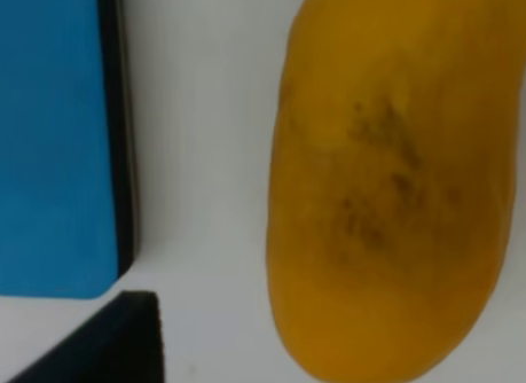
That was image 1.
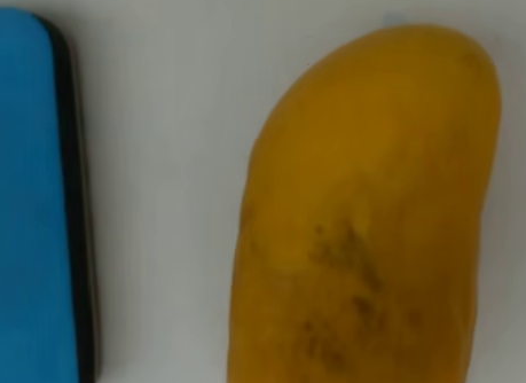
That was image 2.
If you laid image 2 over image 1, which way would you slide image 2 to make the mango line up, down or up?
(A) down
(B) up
(B)

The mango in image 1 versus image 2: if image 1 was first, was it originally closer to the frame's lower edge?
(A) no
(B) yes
(A)

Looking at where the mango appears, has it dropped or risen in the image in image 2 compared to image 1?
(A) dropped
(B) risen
(A)

